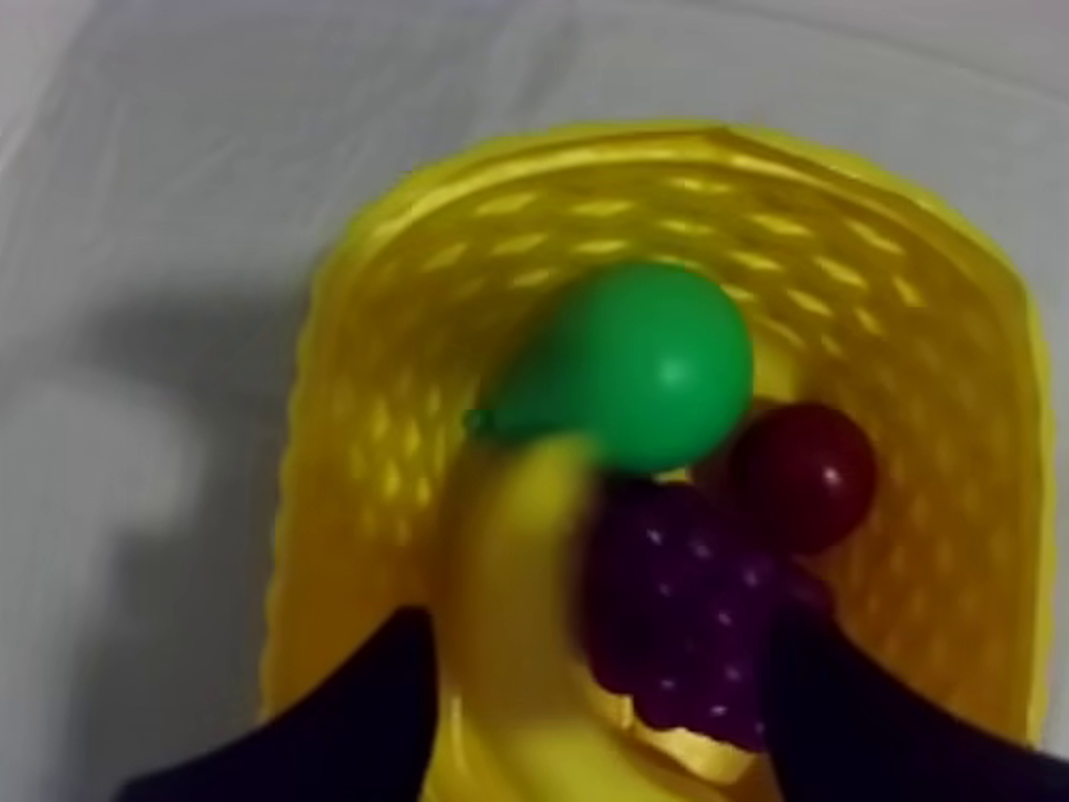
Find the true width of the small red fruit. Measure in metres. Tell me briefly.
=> Around 0.049 meters across.
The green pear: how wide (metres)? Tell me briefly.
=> Looks like 0.075 meters.
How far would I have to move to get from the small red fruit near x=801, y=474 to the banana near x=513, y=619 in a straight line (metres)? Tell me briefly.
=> Straight line: 0.105 meters.
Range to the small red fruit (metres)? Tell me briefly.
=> 0.268 meters or so.
